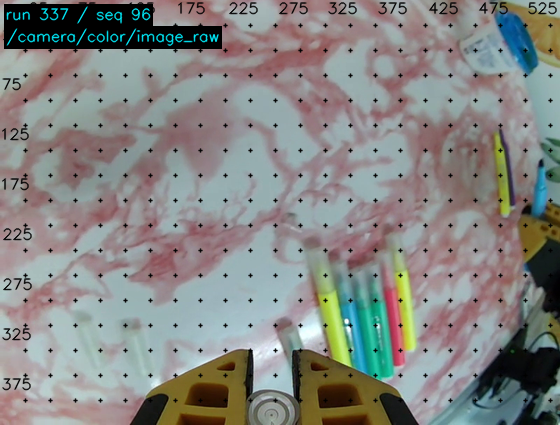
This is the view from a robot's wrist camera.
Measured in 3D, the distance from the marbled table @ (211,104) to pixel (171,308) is 15.2 centimetres.
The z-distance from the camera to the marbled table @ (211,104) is 20.4 centimetres.
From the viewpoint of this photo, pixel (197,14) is 19.5 centimetres away.
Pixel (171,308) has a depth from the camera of 19.9 centimetres.
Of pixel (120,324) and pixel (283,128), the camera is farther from pixel (283,128).
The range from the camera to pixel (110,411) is 18.0 centimetres.
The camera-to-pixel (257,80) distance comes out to 21.5 centimetres.
